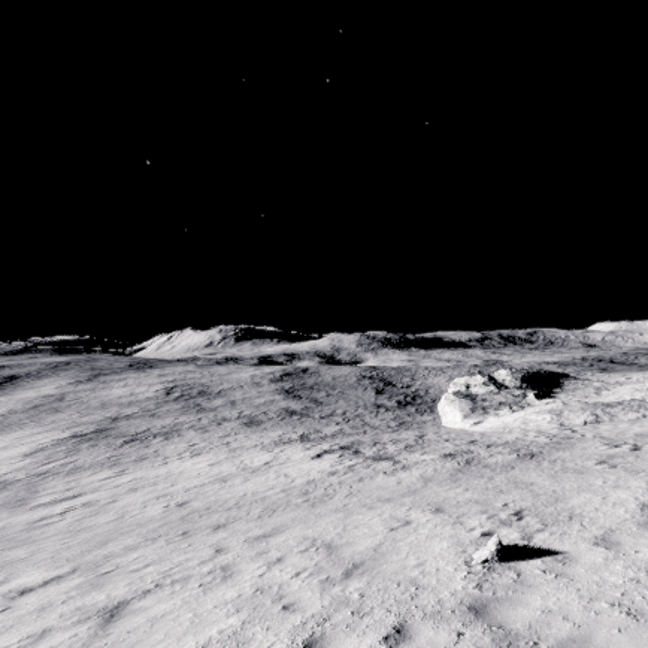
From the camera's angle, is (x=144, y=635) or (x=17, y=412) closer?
(x=144, y=635)

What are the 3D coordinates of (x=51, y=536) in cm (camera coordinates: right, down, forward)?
(-861, 683, 1486)

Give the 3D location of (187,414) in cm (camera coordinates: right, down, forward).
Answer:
(-1730, 1190, 6016)

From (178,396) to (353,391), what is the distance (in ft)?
90.2

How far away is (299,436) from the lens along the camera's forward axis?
134 ft

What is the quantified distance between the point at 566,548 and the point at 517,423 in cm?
2750

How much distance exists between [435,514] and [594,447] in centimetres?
966

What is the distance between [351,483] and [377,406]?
45.1 meters

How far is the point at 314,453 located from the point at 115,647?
74.3 ft

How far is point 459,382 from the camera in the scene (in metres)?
52.7

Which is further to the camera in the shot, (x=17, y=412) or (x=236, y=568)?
(x=17, y=412)

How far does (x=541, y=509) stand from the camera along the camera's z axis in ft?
33.2

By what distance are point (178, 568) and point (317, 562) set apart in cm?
314

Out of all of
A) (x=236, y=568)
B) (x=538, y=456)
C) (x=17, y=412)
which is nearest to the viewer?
(x=236, y=568)

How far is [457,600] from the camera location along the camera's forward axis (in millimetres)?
6450

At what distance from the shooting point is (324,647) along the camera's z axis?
5786mm

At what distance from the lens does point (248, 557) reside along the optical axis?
9955mm

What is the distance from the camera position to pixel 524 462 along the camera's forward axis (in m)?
16.4

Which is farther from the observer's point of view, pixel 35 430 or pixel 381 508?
pixel 35 430

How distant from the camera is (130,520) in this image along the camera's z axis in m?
15.7

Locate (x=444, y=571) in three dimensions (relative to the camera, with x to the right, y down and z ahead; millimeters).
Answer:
(1941, 4040, 7581)

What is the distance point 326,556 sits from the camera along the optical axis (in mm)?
9268

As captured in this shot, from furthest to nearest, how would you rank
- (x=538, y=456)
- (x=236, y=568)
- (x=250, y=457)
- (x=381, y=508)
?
(x=250, y=457) → (x=538, y=456) → (x=381, y=508) → (x=236, y=568)
